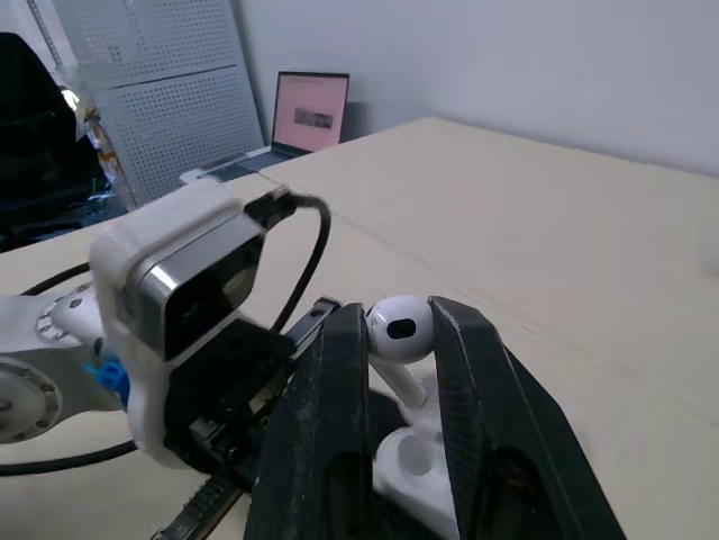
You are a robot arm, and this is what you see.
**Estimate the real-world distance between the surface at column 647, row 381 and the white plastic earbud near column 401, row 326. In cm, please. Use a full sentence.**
In the real scene, the surface at column 647, row 381 and the white plastic earbud near column 401, row 326 are separated by 28.0 cm, point to point.

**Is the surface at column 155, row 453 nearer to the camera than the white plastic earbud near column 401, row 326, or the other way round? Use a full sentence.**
Measured from the camera, the closer of the white plastic earbud near column 401, row 326 and the surface at column 155, row 453 is the white plastic earbud near column 401, row 326.

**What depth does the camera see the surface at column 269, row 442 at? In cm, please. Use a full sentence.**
The surface at column 269, row 442 lies at roughly 6.3 cm from the camera.

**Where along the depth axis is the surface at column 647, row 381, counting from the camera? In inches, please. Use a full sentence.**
From where the picture was taken, the surface at column 647, row 381 is about 11.7 in away.

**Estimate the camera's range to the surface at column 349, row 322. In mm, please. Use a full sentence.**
Along the camera's viewing axis, the surface at column 349, row 322 is 88 mm out.

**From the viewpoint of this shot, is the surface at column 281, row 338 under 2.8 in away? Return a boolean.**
false

